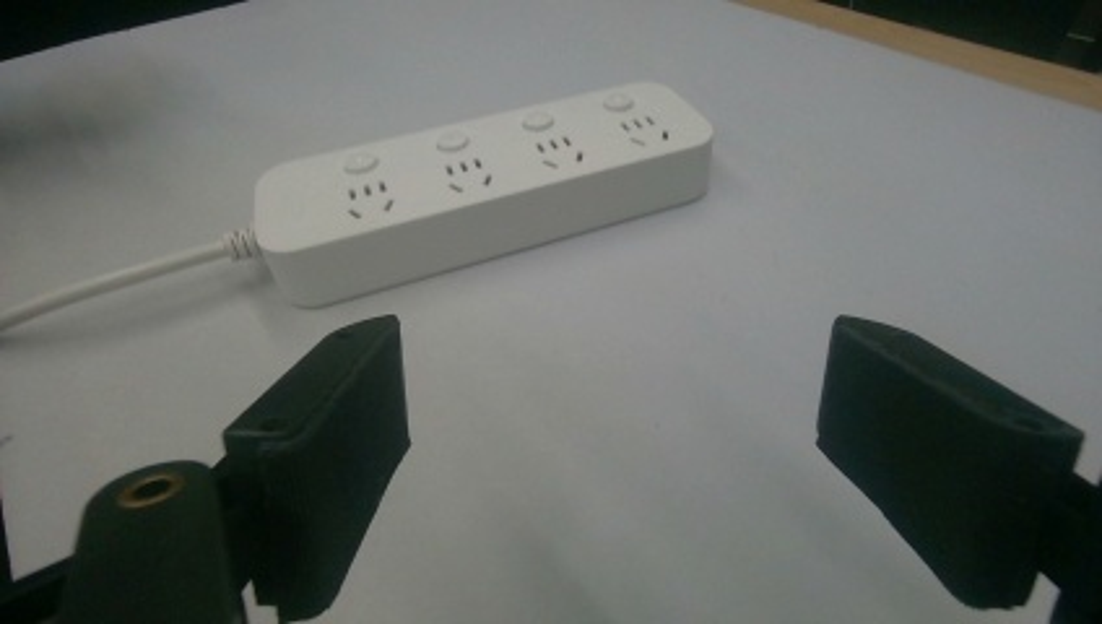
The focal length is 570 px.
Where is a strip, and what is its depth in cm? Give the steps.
Pixel: (487, 188)
Endpoints: (261, 246), (706, 120)
Apparent span = √((706 − 261)² + (246 − 120)²) = 462 px
True span ≈ 20.1 cm
Depth = focal length × true span / apparent span = 570 × 20.1 / 462 = 24.8 cm
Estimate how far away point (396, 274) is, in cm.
23.8
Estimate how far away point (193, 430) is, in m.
0.199
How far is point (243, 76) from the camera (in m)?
0.400
